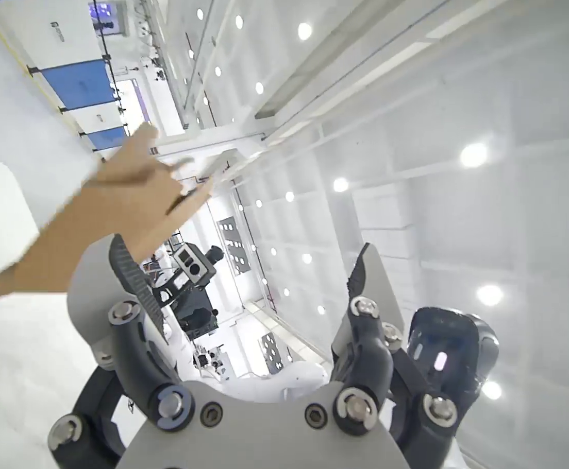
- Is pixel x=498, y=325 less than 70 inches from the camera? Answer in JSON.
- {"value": false}
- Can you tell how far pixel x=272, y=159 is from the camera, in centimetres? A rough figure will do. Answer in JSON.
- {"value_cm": 665}
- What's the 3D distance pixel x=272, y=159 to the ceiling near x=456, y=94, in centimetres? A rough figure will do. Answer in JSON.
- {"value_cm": 417}
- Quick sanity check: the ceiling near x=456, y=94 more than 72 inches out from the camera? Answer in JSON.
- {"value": true}
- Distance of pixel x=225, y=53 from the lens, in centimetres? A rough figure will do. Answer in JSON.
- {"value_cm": 565}
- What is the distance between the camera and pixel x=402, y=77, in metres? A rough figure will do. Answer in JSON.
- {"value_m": 3.87}
